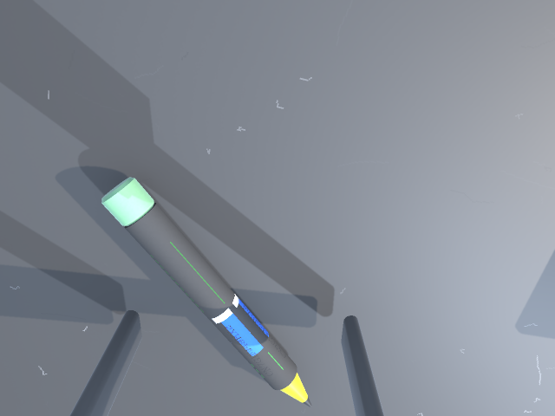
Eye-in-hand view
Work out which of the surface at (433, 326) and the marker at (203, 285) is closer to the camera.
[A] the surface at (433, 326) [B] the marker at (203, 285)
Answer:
B
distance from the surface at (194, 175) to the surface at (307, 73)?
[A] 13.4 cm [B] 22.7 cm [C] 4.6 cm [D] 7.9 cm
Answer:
C
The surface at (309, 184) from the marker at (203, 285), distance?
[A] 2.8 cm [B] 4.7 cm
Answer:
B
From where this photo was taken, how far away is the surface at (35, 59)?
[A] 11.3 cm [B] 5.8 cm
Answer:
A
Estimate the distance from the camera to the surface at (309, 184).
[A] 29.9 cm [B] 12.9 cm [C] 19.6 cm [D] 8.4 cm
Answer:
B
